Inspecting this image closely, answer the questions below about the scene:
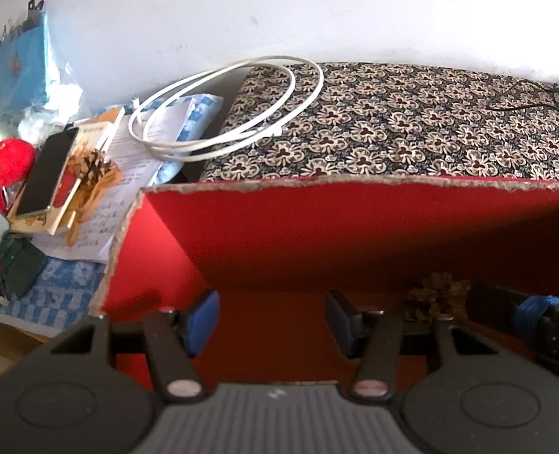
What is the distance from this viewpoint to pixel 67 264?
1.040ft

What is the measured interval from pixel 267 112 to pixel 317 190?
0.235m

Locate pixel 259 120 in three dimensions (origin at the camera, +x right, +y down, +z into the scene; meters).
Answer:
(-0.023, -0.120, 0.345)

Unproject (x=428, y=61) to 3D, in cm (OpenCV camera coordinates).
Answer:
(24.3, -26.9, 42.5)

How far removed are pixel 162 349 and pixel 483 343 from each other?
0.088 m

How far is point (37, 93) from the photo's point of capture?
436 mm

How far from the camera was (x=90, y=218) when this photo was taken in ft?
1.139

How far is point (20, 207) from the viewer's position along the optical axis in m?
0.342

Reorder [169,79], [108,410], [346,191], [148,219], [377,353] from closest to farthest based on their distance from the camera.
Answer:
[108,410], [377,353], [346,191], [148,219], [169,79]

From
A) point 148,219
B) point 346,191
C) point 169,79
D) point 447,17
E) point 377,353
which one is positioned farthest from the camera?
point 169,79

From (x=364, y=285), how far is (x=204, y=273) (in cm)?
11.8

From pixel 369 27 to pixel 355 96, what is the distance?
137 millimetres

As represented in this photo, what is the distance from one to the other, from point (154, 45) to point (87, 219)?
0.339m

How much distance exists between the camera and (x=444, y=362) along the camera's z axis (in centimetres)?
6.5

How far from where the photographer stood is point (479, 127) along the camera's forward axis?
32.8cm

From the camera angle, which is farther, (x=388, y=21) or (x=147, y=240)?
(x=388, y=21)

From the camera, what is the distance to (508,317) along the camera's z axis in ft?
0.324

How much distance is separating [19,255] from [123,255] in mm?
353

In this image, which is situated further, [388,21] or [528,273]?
[388,21]

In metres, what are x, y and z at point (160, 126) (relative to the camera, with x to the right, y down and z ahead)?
(-0.177, -0.148, 0.431)

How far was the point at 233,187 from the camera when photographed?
15.0 centimetres

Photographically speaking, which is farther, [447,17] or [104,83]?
[104,83]

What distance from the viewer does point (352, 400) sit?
5.8 centimetres
